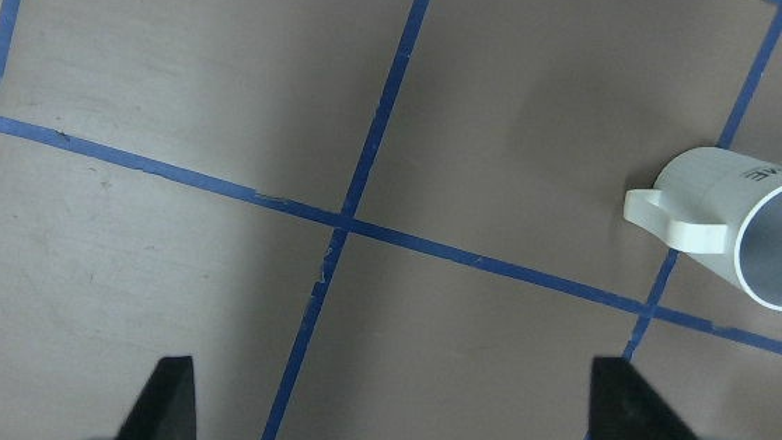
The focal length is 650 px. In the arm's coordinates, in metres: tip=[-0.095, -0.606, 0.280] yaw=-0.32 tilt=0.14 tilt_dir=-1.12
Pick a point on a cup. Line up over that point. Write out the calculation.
Cup: at (712, 206)
Where the gripper would land: (316, 142)
Gap right in the image ≈ 0.242 m
Gap up in the image ≈ -0.036 m
Image right, in the arm's axes = (cos(yaw), sin(yaw)) = (cos(-0.32), sin(-0.32)) = (0.949, -0.315)
Image up, in the arm's axes = (-sin(yaw), cos(yaw)) = (0.315, 0.949)
Move = gap right × image right + gap up × image up = 0.242 × (0.949, -0.315) + (-0.036) × (0.315, 0.949) = (0.218, -0.110) m
New position = tip + move = (-0.095, -0.606) + (0.218, -0.110) = (0.123, -0.716) m
Distance to move = √(0.218² + (-0.110)²) = 0.244 m
Lined up to begin with (within 0.02 m)? 0.244 ≥ 0.02, so no
